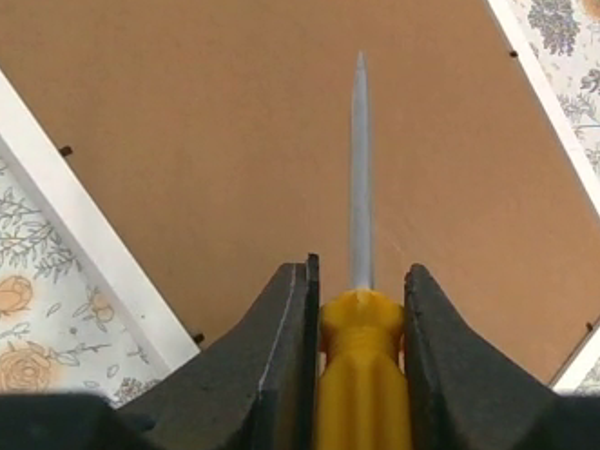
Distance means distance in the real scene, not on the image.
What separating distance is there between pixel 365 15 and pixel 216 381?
1.414 feet

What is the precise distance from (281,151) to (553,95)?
264 millimetres

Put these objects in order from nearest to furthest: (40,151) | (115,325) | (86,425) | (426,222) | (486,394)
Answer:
(86,425) → (486,394) → (40,151) → (115,325) → (426,222)

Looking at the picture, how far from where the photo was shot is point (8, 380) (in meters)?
0.398

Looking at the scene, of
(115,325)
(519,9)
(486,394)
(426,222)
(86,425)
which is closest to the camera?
(86,425)

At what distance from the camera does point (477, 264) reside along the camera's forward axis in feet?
1.722

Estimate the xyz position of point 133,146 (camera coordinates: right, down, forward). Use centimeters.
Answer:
(-8.6, -4.2, 41.4)

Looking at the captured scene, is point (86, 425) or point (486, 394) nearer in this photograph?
point (86, 425)

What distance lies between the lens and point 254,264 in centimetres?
44.6

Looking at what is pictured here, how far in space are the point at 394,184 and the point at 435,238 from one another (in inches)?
1.86

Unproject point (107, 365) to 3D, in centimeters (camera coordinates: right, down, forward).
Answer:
(-9.9, 7.2, 42.1)

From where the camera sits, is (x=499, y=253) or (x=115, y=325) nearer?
(x=115, y=325)

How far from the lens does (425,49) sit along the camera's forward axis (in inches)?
20.20

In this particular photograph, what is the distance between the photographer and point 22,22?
387 millimetres

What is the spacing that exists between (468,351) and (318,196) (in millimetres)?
372

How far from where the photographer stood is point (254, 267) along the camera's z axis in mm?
446

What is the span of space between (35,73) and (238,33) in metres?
0.115

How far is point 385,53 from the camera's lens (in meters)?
0.495

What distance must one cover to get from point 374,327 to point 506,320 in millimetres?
438

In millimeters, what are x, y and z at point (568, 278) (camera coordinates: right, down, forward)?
(201, 40, 571)

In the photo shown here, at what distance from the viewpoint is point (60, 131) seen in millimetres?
395

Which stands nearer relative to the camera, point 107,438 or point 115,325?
point 107,438

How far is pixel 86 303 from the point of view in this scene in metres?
0.418
